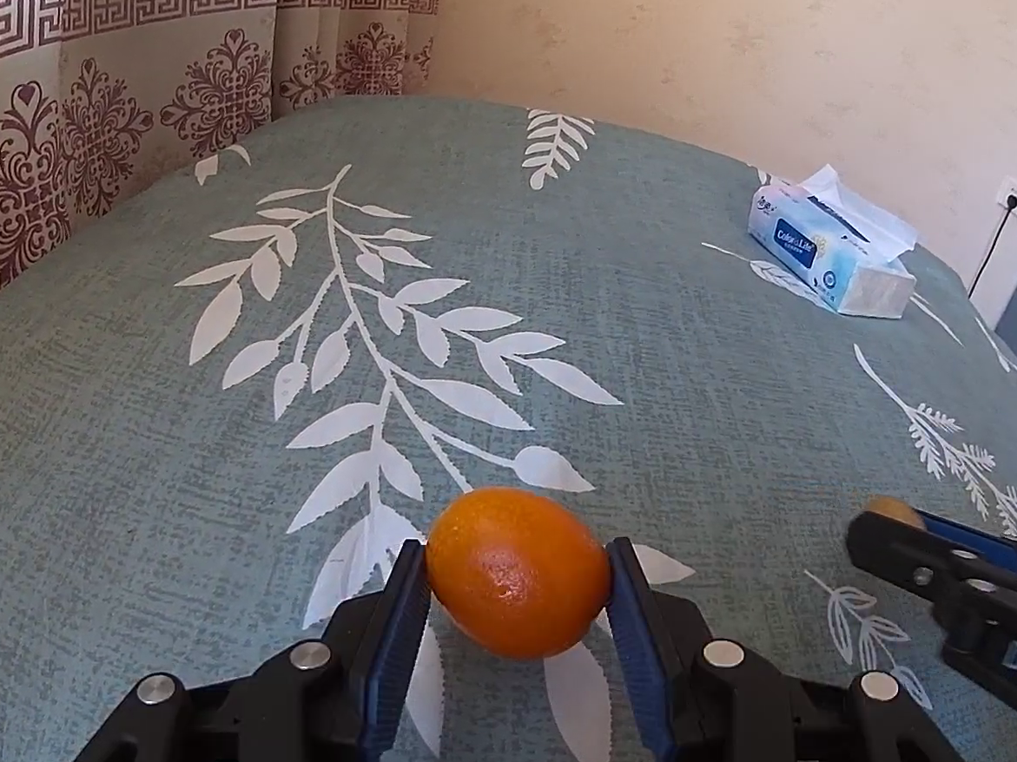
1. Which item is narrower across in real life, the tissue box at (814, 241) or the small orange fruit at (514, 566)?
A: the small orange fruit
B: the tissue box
A
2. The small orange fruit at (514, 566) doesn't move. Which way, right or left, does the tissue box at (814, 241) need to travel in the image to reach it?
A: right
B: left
B
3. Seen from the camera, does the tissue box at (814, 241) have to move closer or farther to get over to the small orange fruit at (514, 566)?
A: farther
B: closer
B
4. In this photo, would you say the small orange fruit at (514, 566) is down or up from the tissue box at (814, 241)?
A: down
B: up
A
